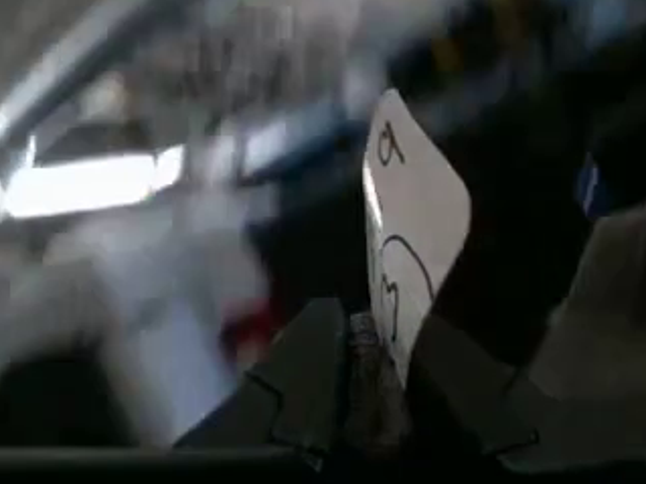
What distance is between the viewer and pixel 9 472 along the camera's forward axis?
0.04 metres

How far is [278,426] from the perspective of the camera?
0.209ft

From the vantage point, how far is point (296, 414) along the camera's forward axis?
6.6 cm

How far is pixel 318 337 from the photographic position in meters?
0.09

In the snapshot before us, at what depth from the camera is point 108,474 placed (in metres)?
0.03

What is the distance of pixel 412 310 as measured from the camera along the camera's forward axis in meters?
0.08

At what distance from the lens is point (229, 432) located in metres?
0.06

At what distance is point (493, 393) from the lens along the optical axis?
0.233ft
